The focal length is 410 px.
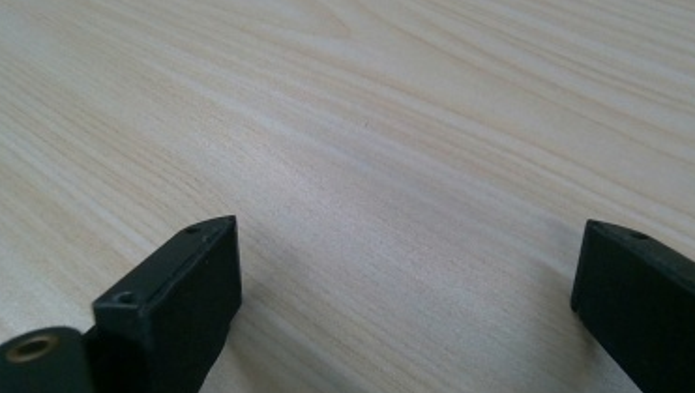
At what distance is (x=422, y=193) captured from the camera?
4.62 inches

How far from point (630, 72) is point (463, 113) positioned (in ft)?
0.205

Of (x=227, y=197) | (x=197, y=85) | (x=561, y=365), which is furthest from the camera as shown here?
(x=197, y=85)

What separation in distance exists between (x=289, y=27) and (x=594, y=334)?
0.140 m

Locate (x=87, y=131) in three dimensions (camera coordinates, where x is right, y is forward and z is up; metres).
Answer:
(-0.083, 0.135, 0.021)

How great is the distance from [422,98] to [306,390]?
95 mm

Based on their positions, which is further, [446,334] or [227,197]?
[227,197]

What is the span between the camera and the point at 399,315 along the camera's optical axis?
10.1 centimetres

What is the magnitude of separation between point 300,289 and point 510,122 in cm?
8.3

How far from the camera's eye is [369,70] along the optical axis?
5.61 inches

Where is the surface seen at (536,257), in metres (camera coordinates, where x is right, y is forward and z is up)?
(0.051, 0.106, -0.016)

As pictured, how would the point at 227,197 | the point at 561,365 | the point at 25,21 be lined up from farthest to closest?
the point at 25,21 > the point at 227,197 > the point at 561,365

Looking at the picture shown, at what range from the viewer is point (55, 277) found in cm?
11.0

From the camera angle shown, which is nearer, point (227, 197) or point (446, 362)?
point (446, 362)

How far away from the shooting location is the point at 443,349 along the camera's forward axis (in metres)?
0.096

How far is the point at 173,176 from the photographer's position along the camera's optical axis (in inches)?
4.89

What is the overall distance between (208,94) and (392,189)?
7.1 centimetres

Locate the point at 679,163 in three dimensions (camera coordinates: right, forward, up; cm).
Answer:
(10.0, 11.8, 1.0)

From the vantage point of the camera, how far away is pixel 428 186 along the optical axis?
0.388ft

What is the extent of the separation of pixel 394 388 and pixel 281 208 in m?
0.056

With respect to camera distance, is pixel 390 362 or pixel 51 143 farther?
pixel 51 143

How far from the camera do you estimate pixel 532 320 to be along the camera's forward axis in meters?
0.098

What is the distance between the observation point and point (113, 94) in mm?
142
